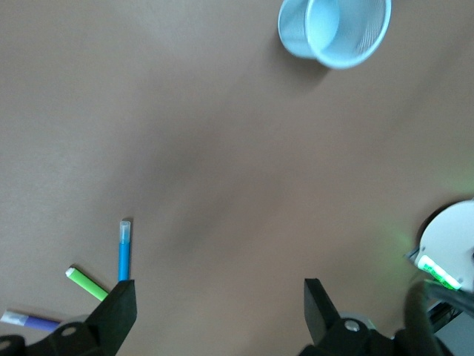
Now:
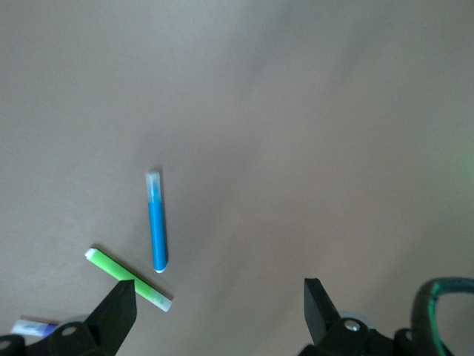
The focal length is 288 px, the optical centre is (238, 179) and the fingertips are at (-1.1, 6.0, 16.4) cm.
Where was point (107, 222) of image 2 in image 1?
[85, 251]
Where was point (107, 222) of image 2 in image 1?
[85, 250]
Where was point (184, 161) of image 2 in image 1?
[151, 217]
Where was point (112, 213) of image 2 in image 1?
[90, 245]
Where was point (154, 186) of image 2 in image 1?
[125, 231]
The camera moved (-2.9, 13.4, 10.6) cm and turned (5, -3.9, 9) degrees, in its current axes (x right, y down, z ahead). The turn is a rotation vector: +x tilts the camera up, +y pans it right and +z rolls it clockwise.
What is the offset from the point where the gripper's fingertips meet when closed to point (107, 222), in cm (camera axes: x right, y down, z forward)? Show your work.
Same point in image 1: (85, 251)
Lens distortion: small
Without the rotation = (85, 251) rotated by (-5, 3.9, -9) degrees = (120, 297)
Parallax in y = 297 - 222 = 75 px
Pixels from centre = 297 - 179 = 118 px
Depth = (focal length · move down - pixels from centre · move ahead) / parallax = (288 · 13.4 - 118 · 10.6) / 75 = (3859.2 - 1250.8) / 75 = 2608.4 / 75 = 34.8 cm
Right of the camera ≈ -16.0 cm
Down from the camera ≈ 5.3 cm
From the fingertips = (right, down, depth) - fingertips = (-16.0, 5.3, 34.8) - (-1.1, 6.0, 16.4) = (-14.9, -0.7, 18.4) cm
Between the fingers? no
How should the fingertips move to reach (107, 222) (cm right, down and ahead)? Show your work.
Same point in image 1: (85, 250)
Lens distortion: small
Without the rotation = (85, 250) rotated by (-5, 3.9, -9) degrees = (120, 296)
Parallax in y = 296 - 222 = 74 px
Pixels from centre = 296 - 179 = 117 px
Depth = (focal length · move down - pixels from centre · move ahead) / parallax = (288 · 13.4 - 117 · 10.6) / 74 = (3859.2 - 1240.2) / 74 = 2619 / 74 = 35.4 cm
Right of the camera ≈ -16.3 cm
Down from the camera ≈ 5.3 cm
From the fingertips = (right, down, depth) - fingertips = (-16.3, 5.3, 35.4) - (-1.1, 6.0, 16.4) = (-15.2, -0.7, 19.0) cm
Between the fingers? no
